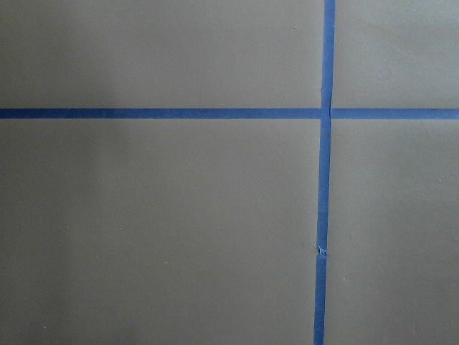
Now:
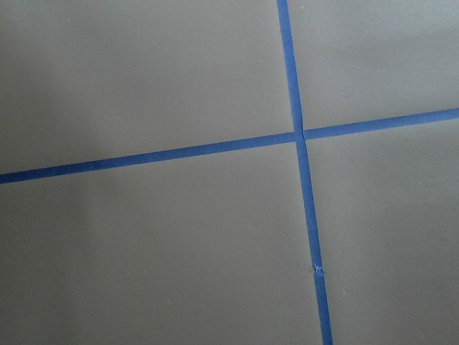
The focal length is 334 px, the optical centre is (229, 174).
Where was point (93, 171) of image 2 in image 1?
[106, 119]
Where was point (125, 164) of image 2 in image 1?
[140, 116]
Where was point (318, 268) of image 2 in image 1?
[322, 250]
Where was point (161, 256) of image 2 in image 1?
[164, 216]
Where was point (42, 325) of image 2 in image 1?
[36, 267]
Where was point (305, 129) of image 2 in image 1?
[332, 107]
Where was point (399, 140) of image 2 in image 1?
[427, 133]
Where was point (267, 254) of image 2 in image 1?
[272, 230]
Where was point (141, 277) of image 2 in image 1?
[142, 233]
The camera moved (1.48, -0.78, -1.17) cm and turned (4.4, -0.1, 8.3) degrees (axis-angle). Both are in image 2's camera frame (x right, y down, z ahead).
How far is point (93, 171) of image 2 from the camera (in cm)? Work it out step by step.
Same point in image 1: (106, 119)
Lens distortion: small
Without the rotation = (106, 119) rotated by (-4.4, 0.1, -8.3) degrees = (103, 163)
Parallax in x = 103 - 93 = 10 px
Pixels from centre = 103 - 229 = -126 px
Depth = (focal length * move right - pixels from centre * move ahead) / parallax = (334 * 1.48 - (-126) * (-1.17)) / 10 = (494.32 - 147.42) / 10 = 346.9 / 10 = 34.7 cm
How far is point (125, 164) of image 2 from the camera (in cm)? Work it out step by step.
Same point in image 1: (140, 116)
Lens distortion: small
Without the rotation = (140, 116) rotated by (-4.4, 0.1, -8.3) degrees = (136, 155)
Parallax in x = 136 - 125 = 11 px
Pixels from centre = 136 - 229 = -93 px
Depth = (focal length * move right - pixels from centre * move ahead) / parallax = (334 * 1.48 - (-93) * (-1.17)) / 11 = (494.32 - 108.81) / 11 = 385.51 / 11 = 35.0 cm
